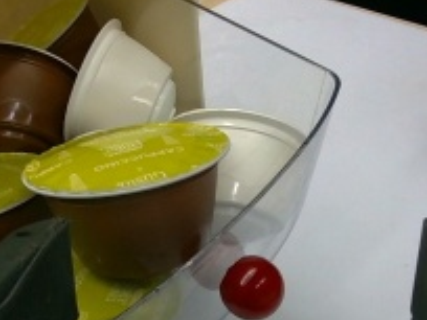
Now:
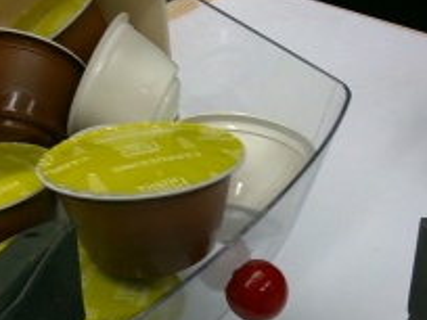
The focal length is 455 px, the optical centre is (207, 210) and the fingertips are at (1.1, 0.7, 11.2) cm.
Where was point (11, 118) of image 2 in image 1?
[10, 128]
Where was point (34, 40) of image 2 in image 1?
[27, 51]
